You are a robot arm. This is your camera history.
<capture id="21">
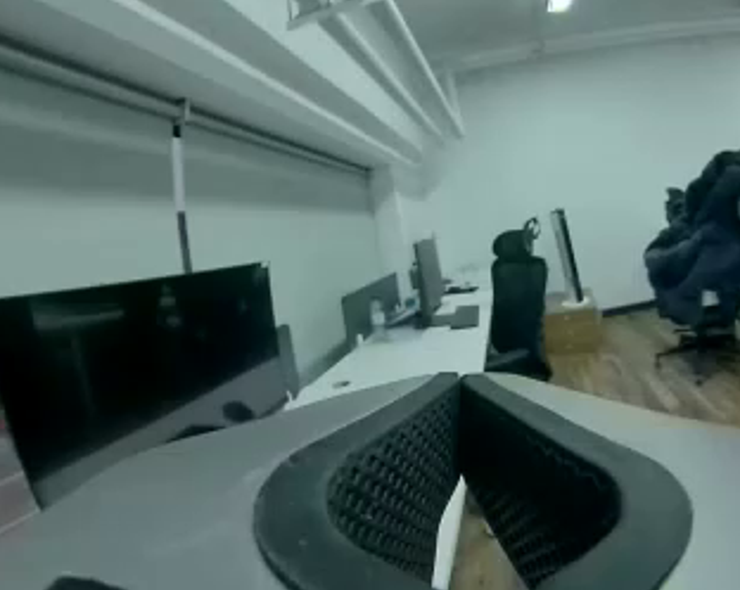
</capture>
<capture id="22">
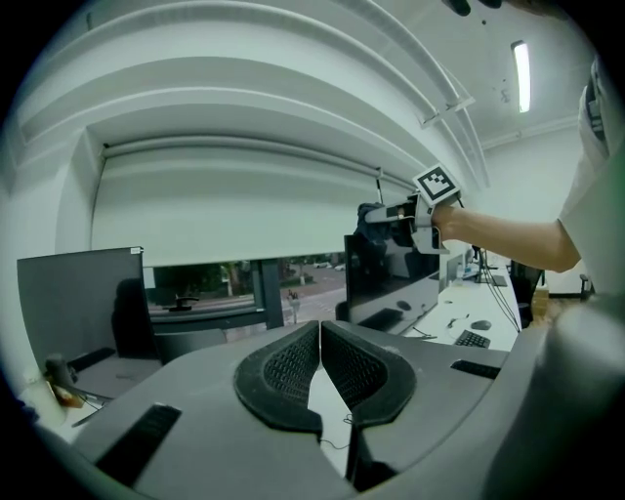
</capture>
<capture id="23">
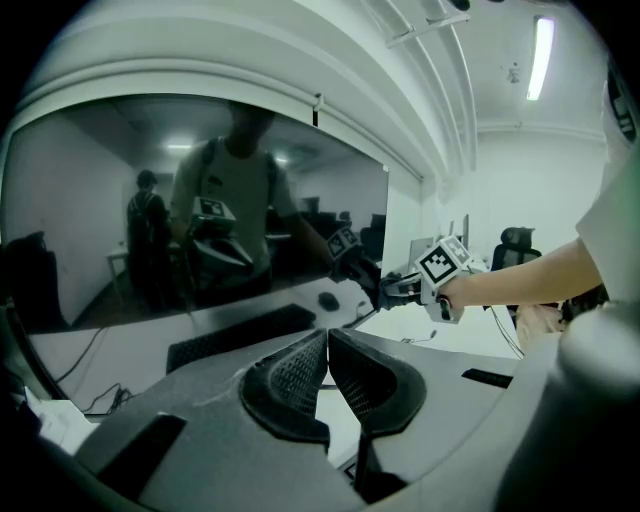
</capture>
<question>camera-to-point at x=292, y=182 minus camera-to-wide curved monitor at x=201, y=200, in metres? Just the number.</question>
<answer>0.06</answer>
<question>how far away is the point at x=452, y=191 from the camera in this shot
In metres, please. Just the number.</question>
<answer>2.08</answer>
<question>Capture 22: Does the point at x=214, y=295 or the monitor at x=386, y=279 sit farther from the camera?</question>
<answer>point at x=214, y=295</answer>
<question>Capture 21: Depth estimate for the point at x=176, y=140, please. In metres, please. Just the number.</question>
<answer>1.17</answer>
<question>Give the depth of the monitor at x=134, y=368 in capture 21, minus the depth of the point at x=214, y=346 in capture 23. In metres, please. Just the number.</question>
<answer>0.46</answer>
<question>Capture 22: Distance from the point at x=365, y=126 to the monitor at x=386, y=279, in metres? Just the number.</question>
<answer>0.99</answer>
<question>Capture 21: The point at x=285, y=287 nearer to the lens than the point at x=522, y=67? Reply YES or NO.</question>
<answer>YES.</answer>
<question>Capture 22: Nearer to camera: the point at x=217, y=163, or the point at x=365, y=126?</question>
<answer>point at x=217, y=163</answer>
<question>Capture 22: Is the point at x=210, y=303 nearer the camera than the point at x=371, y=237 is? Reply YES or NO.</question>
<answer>NO.</answer>
